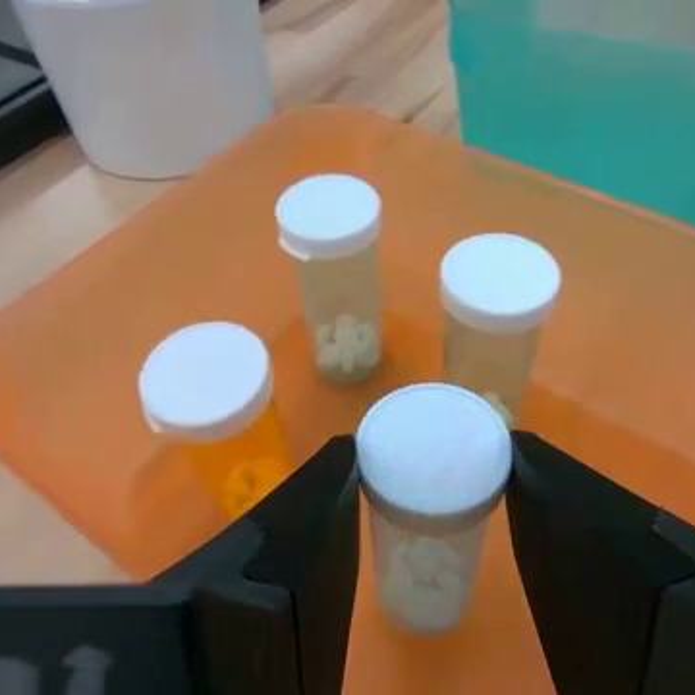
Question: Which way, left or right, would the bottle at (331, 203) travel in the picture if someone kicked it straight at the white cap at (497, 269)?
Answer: Right

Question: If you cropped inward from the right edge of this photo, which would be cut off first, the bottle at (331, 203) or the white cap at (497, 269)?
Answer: The white cap

